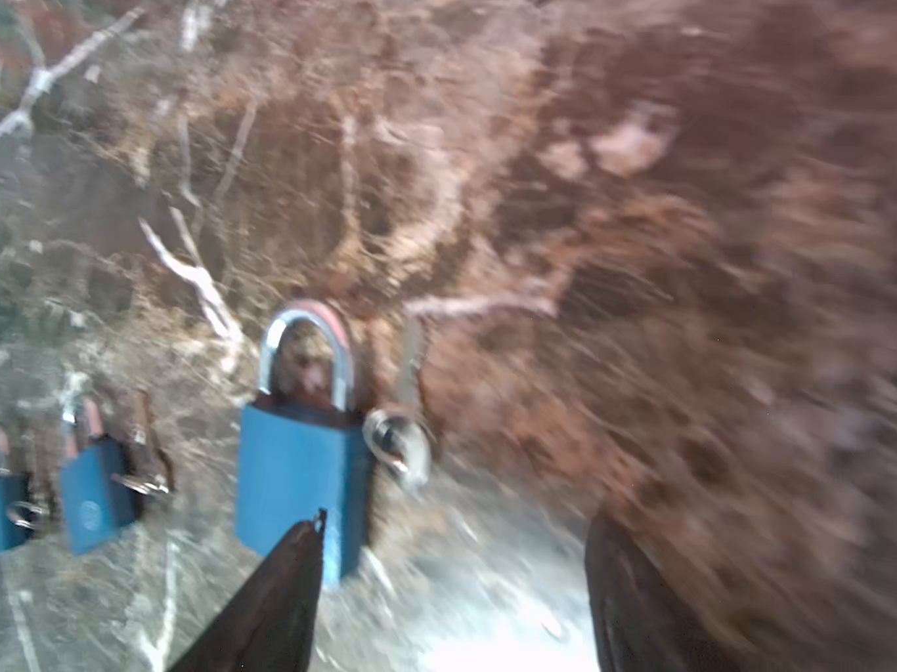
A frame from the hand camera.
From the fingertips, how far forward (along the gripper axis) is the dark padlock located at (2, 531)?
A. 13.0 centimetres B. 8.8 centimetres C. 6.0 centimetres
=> B. 8.8 centimetres
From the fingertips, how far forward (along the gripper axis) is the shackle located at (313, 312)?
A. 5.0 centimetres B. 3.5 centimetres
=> A. 5.0 centimetres
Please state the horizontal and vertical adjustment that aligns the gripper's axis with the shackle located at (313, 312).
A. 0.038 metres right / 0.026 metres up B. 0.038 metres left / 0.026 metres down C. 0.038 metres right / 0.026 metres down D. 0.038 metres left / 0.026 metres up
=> D. 0.038 metres left / 0.026 metres up
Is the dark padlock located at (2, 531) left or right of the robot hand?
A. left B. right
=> A. left
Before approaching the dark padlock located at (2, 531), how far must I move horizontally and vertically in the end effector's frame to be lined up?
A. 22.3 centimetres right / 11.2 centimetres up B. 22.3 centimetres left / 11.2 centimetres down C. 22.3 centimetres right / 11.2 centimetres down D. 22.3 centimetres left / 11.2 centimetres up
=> B. 22.3 centimetres left / 11.2 centimetres down
